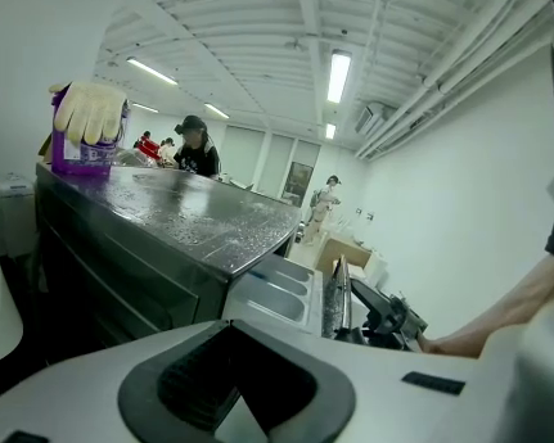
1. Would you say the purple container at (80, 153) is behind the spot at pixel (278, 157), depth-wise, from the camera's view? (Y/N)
N.
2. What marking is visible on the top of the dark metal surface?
Scattered water-like droplets
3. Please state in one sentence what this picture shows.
The picture shows a wide-angle view of a white-walled room with a wet metal surface, a purple container with pale gloves on it, and several people in the background.
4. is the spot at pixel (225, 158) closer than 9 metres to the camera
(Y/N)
Y.
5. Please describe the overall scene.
The scene is a bright indoor workspace with white walls, exposed ceiling beams and pipes, and long ceiling lights. A shiny metal surface stands in the foreground with a purple container at its left end, and several people are visible farther back. Part of a person's arm appears at the right edge, near a dark mechanical device.
